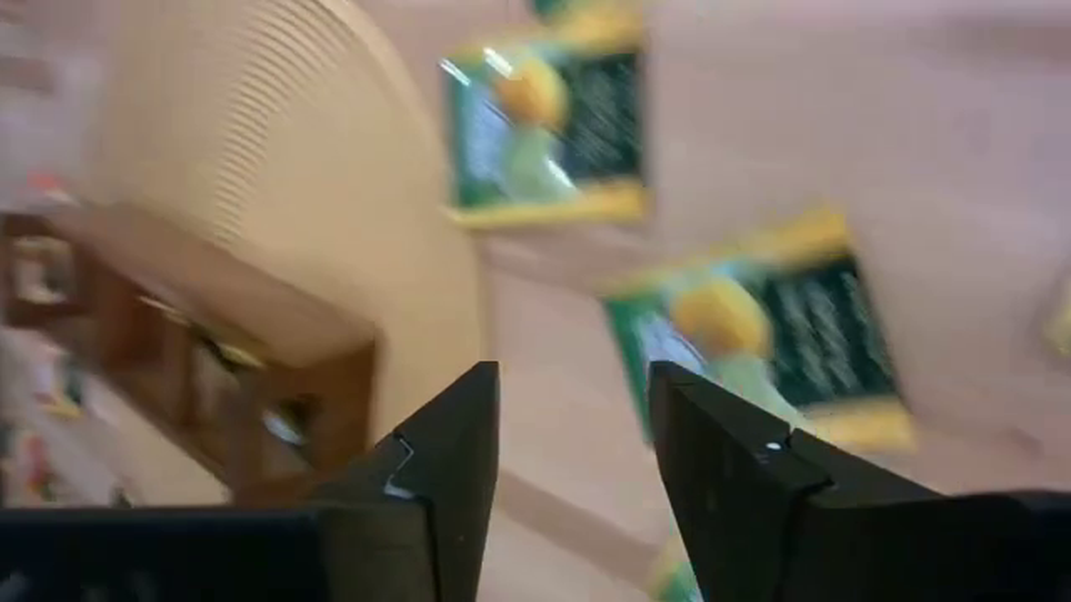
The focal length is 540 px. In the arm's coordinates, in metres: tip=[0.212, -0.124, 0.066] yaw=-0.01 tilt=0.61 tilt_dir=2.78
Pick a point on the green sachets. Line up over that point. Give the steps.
Green sachets: at (762, 335)
Spot straight below the gripper: (697, 329)
Offset right in the picture ≈ 0.020 m
Offset up in the picture ≈ 0.000 m
Picture right, in the arm's axes = (cos(yaw), sin(yaw)) = (cos(-0.01), sin(-0.01)) = (1.000, -0.010)
Picture up, in the arm's axes = (-sin(yaw), cos(yaw)) = (0.010, 1.000)
Move = offset right × picture right + offset up × picture up = 0.020 × (1.000, -0.010) + 0.000 × (0.010, 1.000) = (0.020, 0.000) m
Goal = tip + move = (0.212, -0.124) + (0.020, 0.000) = (0.232, -0.124) m
Distance to move = √(0.020² + 0.000²) = 0.02000 m
Lined up before moving (within 0.02 m)? 0.02000 ≥ 0.02, so no
